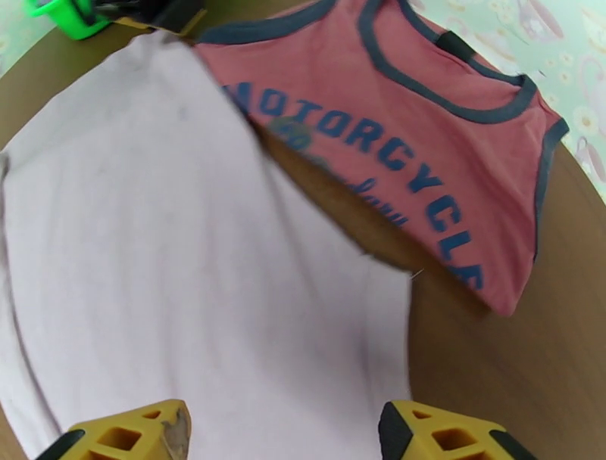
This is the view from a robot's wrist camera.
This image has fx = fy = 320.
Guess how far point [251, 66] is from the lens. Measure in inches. 8.2 inches
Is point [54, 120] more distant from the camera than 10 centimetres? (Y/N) Y
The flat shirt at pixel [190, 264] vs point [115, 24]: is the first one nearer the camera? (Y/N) Y
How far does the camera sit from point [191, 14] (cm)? 20.6 centimetres
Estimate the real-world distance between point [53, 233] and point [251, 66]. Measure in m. 0.198 metres
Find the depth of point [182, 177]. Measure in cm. 20.4 centimetres
